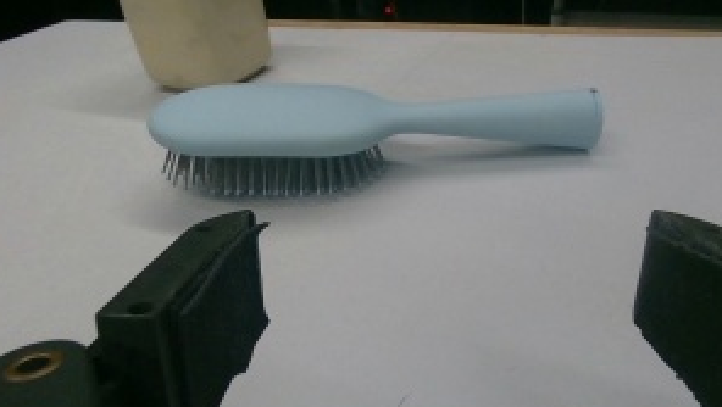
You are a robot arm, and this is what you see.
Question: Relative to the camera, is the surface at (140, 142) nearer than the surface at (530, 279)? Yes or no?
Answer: no

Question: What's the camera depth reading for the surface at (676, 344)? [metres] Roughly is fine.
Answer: 0.08 m

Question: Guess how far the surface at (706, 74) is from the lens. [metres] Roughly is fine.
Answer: 0.33 m

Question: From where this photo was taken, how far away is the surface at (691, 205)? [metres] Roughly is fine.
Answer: 0.22 m

